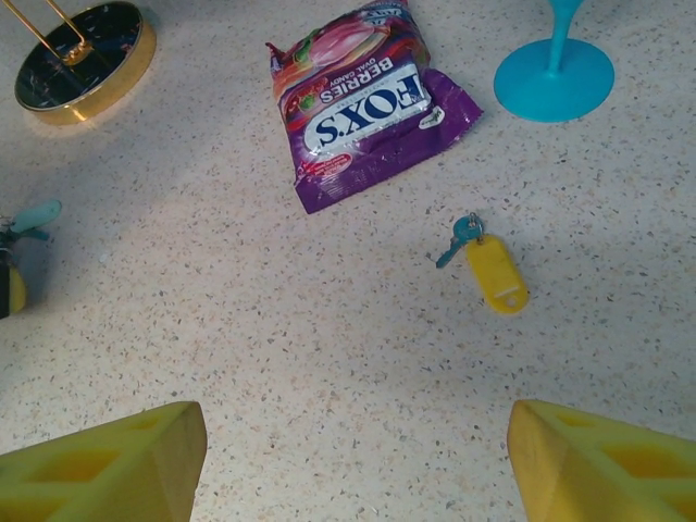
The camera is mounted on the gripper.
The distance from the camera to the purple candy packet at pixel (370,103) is 0.279 m.
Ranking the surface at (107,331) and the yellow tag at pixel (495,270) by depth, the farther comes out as the surface at (107,331).
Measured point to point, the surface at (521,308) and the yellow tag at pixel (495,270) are 0.025 m apart.
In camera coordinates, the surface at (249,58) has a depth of 0.387 m.
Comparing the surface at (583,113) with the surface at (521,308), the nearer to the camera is the surface at (521,308).
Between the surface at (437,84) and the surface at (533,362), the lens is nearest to the surface at (533,362).
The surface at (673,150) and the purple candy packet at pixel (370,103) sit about 0.183 m from each other.
